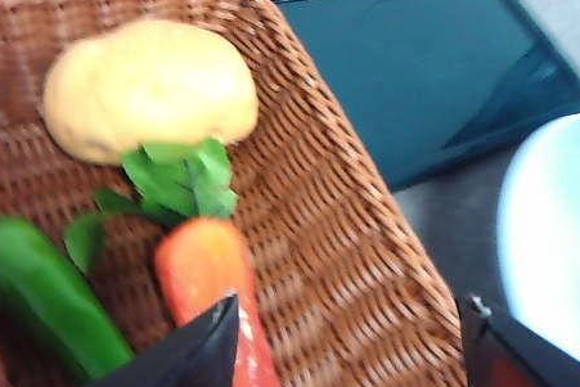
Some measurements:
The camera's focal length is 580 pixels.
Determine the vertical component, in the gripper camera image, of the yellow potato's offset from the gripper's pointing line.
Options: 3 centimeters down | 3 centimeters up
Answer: 3 centimeters up
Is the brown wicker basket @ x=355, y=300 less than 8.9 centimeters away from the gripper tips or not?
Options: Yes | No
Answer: No
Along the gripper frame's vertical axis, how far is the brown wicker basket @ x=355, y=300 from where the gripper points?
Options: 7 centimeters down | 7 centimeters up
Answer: 7 centimeters down
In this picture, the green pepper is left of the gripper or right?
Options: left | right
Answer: left
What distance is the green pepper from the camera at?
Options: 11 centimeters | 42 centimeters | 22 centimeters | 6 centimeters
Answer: 22 centimeters
